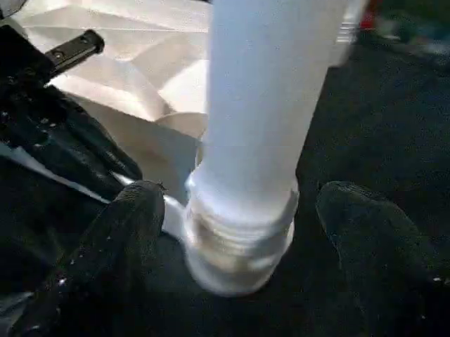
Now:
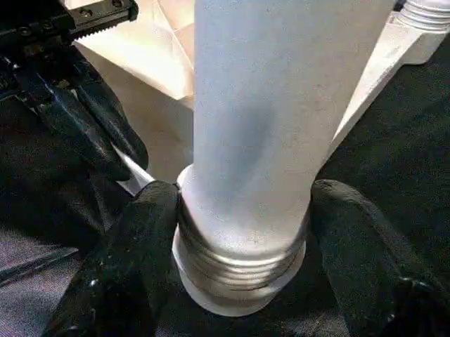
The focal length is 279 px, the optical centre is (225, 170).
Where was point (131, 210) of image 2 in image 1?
on the gripper
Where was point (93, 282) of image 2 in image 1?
on the gripper
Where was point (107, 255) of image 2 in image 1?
on the gripper
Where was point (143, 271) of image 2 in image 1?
on the gripper
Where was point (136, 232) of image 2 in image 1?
on the gripper
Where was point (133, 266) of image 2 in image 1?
on the gripper
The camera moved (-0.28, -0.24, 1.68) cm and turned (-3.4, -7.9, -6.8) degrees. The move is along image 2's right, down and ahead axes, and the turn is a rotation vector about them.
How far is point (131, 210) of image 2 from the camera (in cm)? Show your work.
In image 1: it moves with the camera, so can't triangulate
Depth ≈ 7.8 cm
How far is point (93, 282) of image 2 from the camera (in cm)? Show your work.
In image 1: it moves with the camera, so can't triangulate
Depth ≈ 5.8 cm
